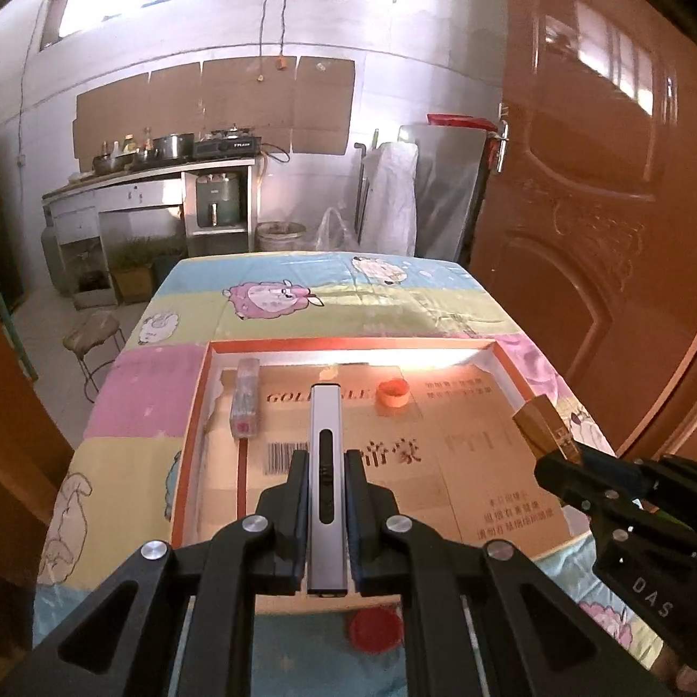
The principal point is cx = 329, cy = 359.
- Write the position of the slim silver bar relative to the camera as x, y, z, in millimetres, using the axes x right, y up, z backward.
= (0, -40, -88)
